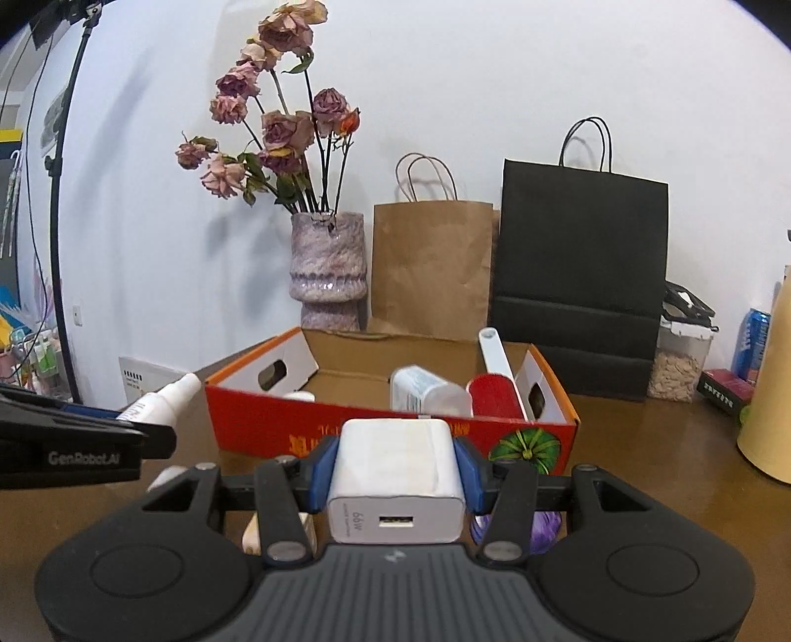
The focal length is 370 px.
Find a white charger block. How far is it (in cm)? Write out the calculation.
Location: (396, 482)
Opposite edges: (331, 481), (460, 481)
Apparent size = 460 - 331 = 129 px
Actual size ≈ 3.9 cm
Depth = focal length · actual size / apparent size = 370 · 3.9 / 129 = 11.2 cm
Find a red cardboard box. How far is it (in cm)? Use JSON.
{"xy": [347, 369], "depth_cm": 52.5}
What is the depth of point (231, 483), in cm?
8.9
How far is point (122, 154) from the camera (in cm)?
79.1
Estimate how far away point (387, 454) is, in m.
0.116
